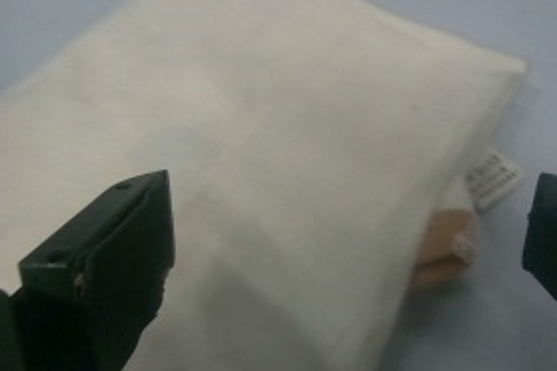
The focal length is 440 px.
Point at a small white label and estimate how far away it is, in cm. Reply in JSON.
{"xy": [494, 176], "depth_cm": 13.0}
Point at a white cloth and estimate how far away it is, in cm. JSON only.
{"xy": [312, 108], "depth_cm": 13.2}
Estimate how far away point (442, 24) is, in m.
0.161
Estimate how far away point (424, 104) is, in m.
0.125
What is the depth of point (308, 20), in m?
0.152
